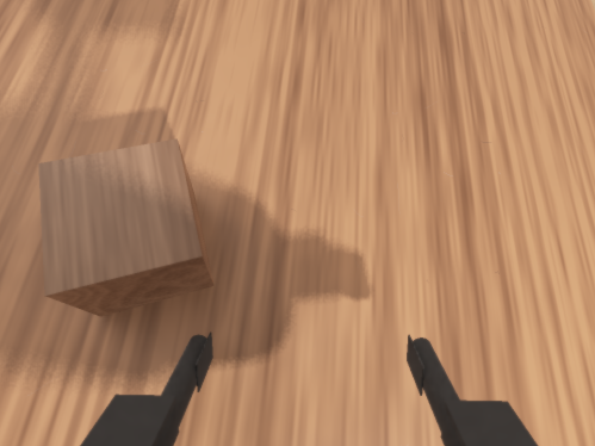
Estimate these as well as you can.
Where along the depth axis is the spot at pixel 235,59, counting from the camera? approximately 8.8 in
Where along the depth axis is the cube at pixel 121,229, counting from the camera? approximately 5.1 in
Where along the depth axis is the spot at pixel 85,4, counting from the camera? approximately 8.8 in
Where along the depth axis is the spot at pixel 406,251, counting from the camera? approximately 7.5 in
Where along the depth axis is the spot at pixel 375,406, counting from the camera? approximately 6.4 in
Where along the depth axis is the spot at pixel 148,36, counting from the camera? approximately 8.7 in
